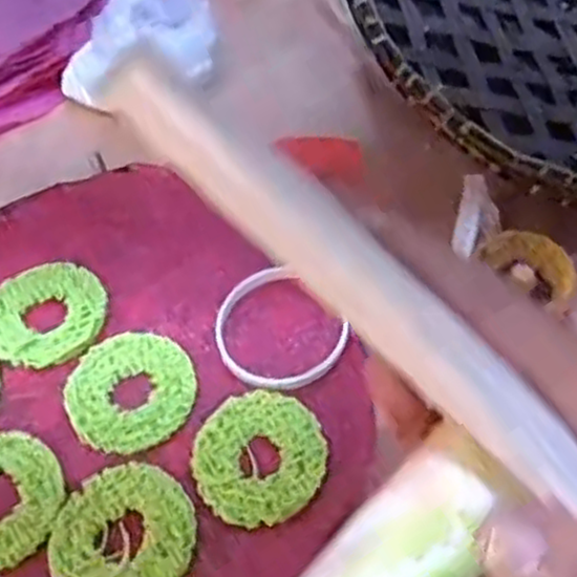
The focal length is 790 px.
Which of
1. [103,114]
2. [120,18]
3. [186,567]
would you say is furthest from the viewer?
[103,114]

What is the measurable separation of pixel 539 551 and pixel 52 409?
0.38m

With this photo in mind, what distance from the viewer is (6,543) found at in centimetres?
45.3

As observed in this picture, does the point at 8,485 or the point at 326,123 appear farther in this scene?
the point at 326,123

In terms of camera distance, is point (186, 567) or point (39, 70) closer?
point (186, 567)

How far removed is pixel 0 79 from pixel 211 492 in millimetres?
426

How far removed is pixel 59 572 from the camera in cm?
43.9

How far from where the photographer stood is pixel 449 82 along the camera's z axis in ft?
1.75

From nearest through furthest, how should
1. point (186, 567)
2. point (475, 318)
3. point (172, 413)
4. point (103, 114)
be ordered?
point (475, 318), point (186, 567), point (172, 413), point (103, 114)

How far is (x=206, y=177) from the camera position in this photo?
0.61 m

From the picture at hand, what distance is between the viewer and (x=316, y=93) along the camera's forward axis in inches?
26.02

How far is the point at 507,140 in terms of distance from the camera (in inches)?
20.21

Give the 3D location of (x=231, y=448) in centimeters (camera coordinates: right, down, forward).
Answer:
(-3.4, 9.5, 47.9)

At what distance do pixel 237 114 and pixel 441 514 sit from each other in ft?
1.68

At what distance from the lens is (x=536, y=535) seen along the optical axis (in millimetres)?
178

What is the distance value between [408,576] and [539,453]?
50mm

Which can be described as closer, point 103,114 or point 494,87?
point 494,87

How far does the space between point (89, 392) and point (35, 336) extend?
0.198ft

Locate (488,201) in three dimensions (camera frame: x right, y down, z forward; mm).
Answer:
(147, -64, 575)

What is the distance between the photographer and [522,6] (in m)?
0.61

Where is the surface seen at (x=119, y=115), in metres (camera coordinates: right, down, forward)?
(-0.145, -0.148, 0.673)

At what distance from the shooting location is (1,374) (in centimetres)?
51.7

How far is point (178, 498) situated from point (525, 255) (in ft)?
0.87
